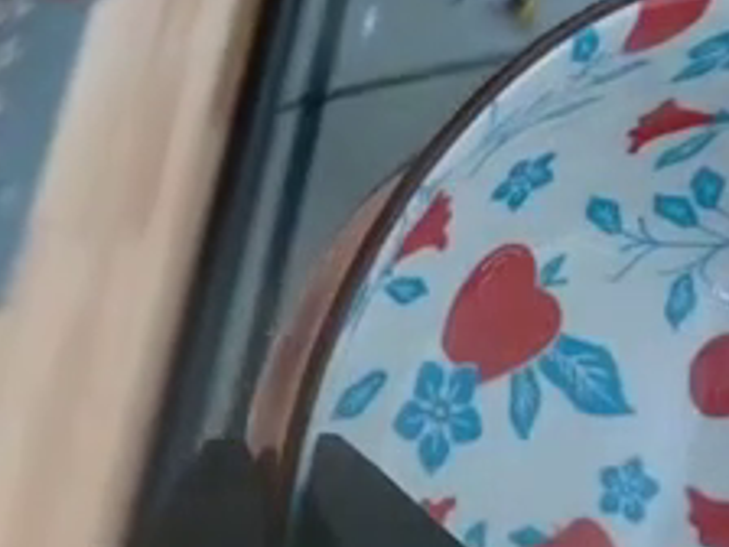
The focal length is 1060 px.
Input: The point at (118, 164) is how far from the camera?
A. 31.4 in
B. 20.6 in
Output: B
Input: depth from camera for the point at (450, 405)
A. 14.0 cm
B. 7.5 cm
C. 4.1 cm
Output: A
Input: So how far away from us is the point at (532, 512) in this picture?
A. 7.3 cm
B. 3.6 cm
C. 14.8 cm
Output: C
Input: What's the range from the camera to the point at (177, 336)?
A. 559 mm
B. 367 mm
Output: A
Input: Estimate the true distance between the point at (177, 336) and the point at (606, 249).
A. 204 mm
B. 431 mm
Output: B
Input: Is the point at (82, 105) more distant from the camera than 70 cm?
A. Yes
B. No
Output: B
